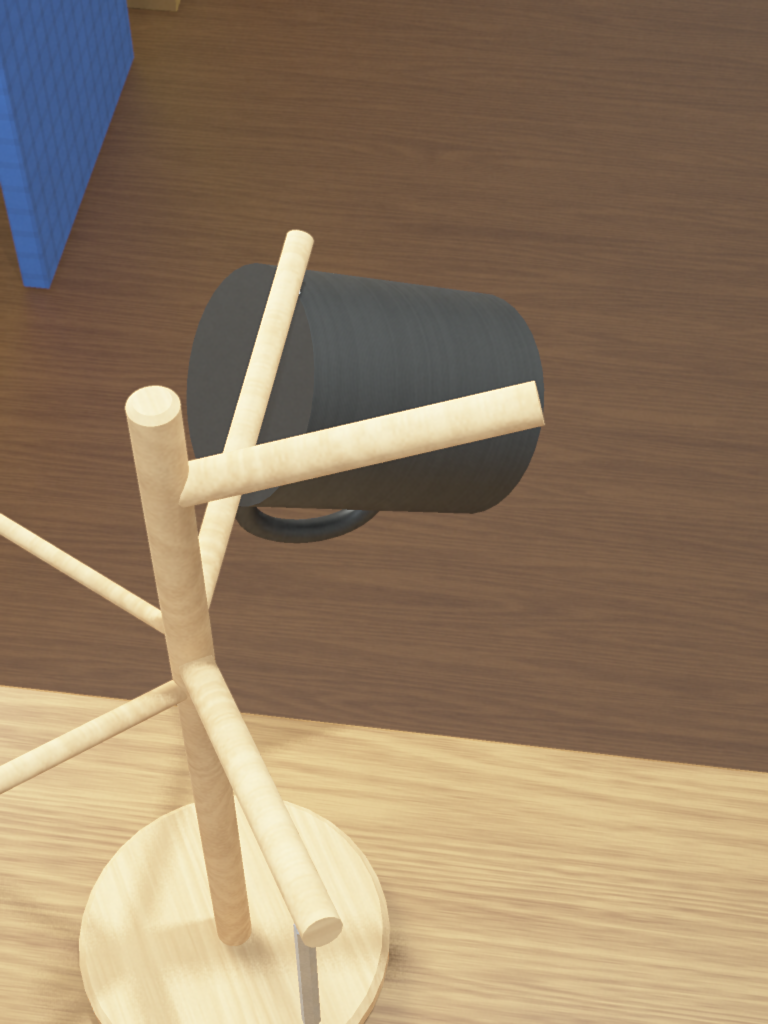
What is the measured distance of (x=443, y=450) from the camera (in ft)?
2.027

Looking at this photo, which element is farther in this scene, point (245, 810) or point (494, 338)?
point (494, 338)

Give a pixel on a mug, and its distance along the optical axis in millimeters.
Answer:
(358, 377), 588 millimeters

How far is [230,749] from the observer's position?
0.492 m

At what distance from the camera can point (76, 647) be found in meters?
1.710

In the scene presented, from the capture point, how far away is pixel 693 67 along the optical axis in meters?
2.316

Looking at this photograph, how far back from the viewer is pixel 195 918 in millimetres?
694

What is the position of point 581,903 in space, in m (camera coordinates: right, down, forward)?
(0.085, 0.168, 0.714)

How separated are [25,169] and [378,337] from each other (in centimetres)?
139.6

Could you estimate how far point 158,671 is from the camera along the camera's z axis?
169.2cm

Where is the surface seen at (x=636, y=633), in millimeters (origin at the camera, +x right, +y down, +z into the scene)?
(261, 126, 1723)

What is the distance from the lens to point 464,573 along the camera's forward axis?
177.0 cm

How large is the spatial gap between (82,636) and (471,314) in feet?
3.793

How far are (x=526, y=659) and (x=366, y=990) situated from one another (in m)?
1.040

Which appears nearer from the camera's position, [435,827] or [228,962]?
[228,962]

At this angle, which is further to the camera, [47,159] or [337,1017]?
[47,159]

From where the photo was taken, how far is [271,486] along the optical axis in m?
0.460

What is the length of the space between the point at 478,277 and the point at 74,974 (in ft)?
4.800
